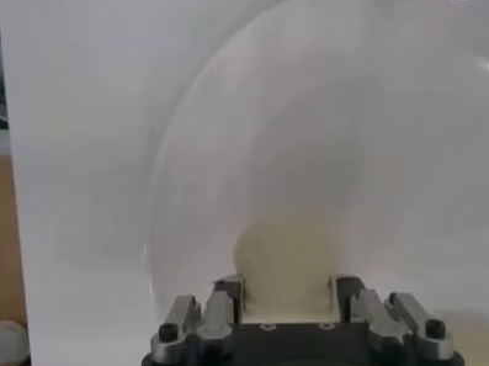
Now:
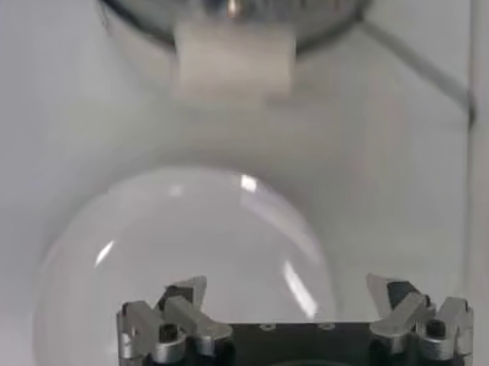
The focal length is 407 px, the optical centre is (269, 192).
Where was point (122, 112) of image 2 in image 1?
out of view
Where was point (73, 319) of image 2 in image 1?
[212, 274]
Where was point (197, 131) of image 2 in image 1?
out of view
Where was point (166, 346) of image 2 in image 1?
on the gripper
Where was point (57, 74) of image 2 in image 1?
out of view
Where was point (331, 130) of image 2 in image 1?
out of view
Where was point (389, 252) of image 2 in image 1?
out of view
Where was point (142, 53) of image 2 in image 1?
out of view
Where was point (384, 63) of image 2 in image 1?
out of view
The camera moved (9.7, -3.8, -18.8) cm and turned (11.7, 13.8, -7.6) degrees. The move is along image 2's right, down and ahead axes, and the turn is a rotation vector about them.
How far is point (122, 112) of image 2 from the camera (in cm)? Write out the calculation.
In image 1: out of view, so can't triangulate
Depth ≈ 45.7 cm
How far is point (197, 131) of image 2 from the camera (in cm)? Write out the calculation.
In image 1: out of view, so can't triangulate
Depth ≈ 47.0 cm
